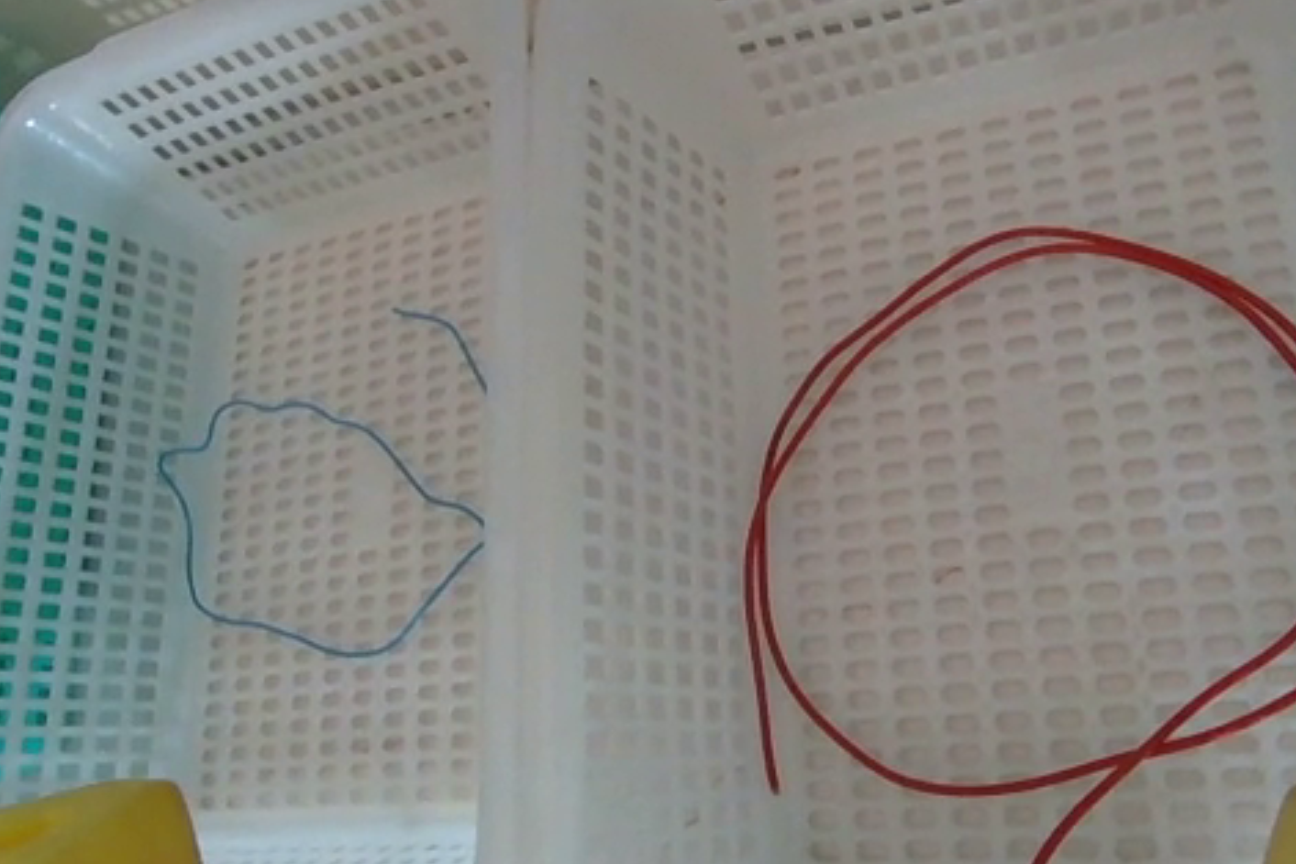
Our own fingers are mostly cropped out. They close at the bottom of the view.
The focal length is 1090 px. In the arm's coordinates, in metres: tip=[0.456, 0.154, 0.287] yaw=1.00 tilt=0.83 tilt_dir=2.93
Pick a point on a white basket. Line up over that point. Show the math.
White basket: at (1250, 31)
Going straight down, the gripper lands at: (1037, 797)
Offset right in the picture ≈ 0.089 m
Offset up in the picture ≈ 0.243 m
Picture right, in the arm's axes = (cos(yaw), sin(yaw)) = (cos(1.00), sin(1.00)) = (0.540, 0.841)
Picture up, in the arm's axes = (-sin(yaw), cos(yaw)) = (-0.841, 0.540)
Move = offset right × picture right + offset up × picture up = 0.089 × (0.540, 0.841) + 0.243 × (-0.841, 0.540) = (-0.156, 0.206) m
Target = tip + move = (0.456, 0.154) + (-0.156, 0.206) = (0.300, 0.360) m
Distance to move = √((-0.156)² + 0.206²) = 0.258 m
Lined up already (within 0.02 m)? 0.258 ≥ 0.02, so no
